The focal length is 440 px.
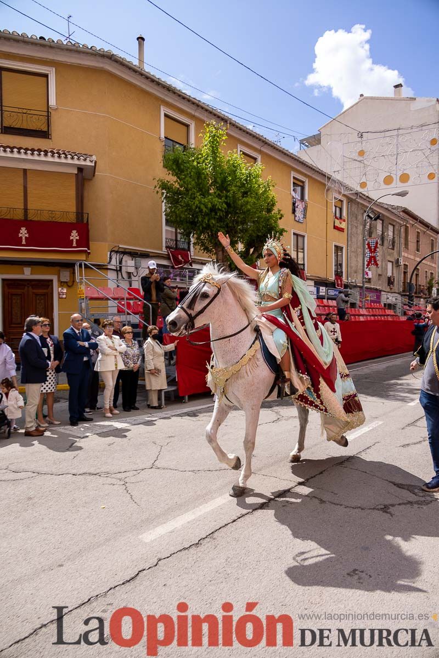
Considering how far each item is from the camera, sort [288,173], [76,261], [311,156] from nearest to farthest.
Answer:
[76,261] < [288,173] < [311,156]

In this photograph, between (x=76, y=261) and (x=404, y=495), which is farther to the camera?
(x=76, y=261)

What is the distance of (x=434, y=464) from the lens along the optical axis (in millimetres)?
4527

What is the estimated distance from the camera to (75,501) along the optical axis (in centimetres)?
426

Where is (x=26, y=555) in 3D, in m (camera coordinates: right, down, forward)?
(-1.46, 1.72, 3.31)

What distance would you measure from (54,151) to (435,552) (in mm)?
15667

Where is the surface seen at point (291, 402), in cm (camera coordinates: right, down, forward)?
(155, 158, 945)

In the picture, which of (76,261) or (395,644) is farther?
(76,261)

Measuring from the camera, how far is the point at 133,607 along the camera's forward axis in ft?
8.80

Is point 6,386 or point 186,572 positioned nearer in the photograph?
point 186,572

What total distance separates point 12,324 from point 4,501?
12.5 metres

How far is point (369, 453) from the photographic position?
18.5 ft

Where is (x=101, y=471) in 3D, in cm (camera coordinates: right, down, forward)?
(-138, 167, 512)

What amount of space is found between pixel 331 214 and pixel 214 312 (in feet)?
90.6

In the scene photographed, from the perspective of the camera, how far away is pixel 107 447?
615 cm

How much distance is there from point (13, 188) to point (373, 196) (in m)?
27.1

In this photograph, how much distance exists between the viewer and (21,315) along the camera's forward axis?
51.2ft

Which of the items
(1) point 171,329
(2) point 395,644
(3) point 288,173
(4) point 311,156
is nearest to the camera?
(2) point 395,644

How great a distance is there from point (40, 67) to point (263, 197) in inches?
363

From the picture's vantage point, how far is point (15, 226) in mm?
14453

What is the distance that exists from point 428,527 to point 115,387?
23.8ft

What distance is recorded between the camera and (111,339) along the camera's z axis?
28.3 feet

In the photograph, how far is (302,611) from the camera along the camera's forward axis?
8.62ft
